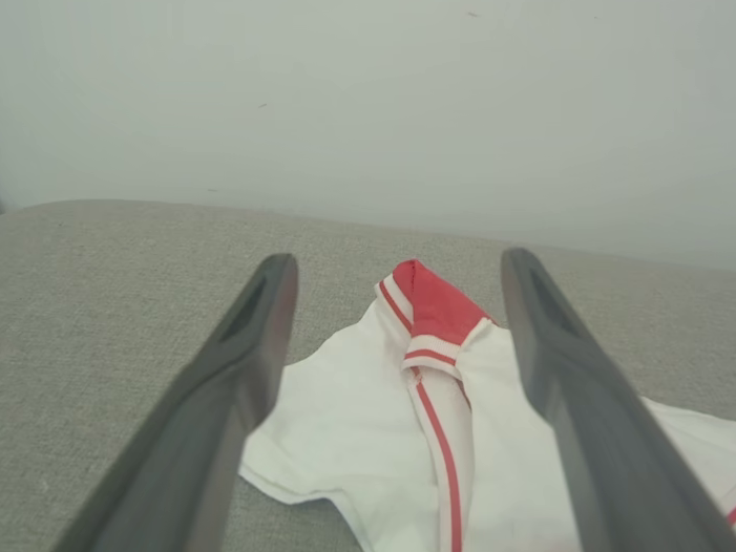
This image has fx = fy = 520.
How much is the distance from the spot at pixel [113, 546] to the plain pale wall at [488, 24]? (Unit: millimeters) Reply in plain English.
distance from the spot at pixel [113, 546] to the plain pale wall at [488, 24] is roughly 513 millimeters
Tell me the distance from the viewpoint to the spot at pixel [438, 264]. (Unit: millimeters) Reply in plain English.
The distance from the camera to the spot at pixel [438, 264] is 379 millimeters.
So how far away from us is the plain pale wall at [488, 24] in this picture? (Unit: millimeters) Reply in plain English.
The plain pale wall at [488, 24] has a depth from the camera of 472 millimeters.
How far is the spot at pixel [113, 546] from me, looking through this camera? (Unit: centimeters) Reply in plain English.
Measured from the camera, the spot at pixel [113, 546] is 6.2 centimeters away.
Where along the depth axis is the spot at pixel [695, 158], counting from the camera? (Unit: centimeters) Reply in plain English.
The spot at pixel [695, 158] appears at a camera distance of 51.1 centimeters.
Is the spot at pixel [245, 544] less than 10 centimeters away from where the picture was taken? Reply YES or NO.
NO
